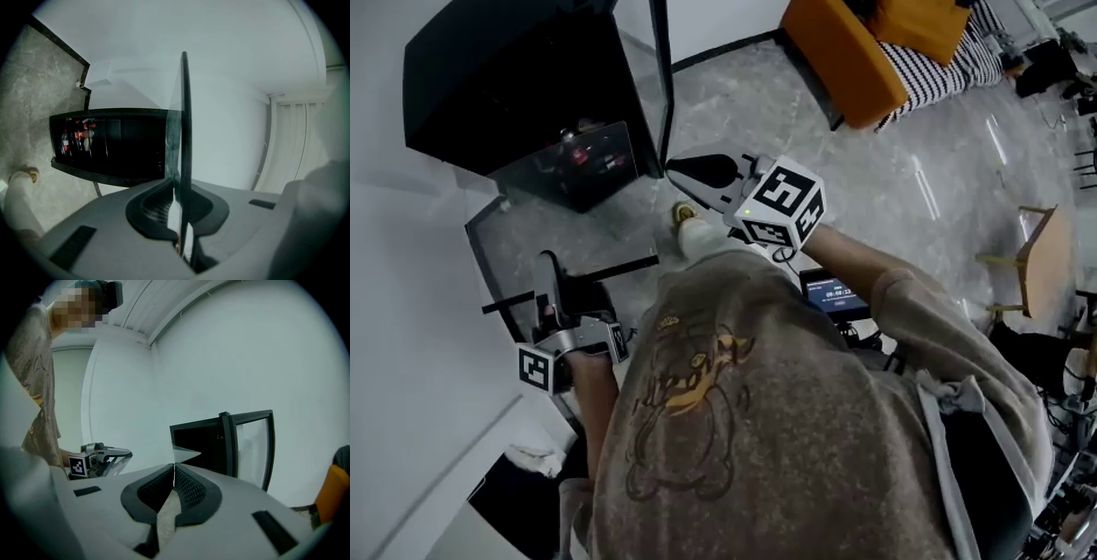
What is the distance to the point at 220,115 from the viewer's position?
32.96 inches

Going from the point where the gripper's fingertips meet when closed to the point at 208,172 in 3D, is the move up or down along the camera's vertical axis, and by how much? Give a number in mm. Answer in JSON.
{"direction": "down", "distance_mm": 360}

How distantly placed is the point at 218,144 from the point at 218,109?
0.397 m

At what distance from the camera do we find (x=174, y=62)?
2.066ft

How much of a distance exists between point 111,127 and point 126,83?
0.437 m

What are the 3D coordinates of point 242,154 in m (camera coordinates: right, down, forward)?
(0.972, 0.224, 0.999)

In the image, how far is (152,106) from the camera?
71.4 cm

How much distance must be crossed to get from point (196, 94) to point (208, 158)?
709 millimetres

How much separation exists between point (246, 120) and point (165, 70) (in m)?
1.174

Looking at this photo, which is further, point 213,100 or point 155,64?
point 213,100

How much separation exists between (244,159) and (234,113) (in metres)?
0.739

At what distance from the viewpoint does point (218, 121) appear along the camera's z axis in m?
0.847

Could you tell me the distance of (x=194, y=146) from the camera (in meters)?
0.857

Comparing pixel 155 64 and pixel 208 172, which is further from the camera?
pixel 208 172

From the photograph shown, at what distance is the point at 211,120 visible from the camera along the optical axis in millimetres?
830

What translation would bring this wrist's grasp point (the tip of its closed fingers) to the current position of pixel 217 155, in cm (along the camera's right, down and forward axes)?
(49.9, 13.7, 80.7)

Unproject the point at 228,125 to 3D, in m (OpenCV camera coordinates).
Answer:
(0.643, -0.164, 0.880)

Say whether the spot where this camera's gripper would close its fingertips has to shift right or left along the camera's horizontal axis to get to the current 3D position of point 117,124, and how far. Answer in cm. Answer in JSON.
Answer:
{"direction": "left", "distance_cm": 49.4}

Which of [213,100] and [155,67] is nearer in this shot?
[155,67]

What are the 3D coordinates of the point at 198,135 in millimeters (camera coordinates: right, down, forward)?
(248, -34, 843)

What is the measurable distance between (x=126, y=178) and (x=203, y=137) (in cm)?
77.3

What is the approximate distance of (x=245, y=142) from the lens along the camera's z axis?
3.203 feet

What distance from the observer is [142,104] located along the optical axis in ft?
2.285

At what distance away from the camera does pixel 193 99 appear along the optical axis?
759 millimetres

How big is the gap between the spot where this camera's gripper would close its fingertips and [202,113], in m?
0.811
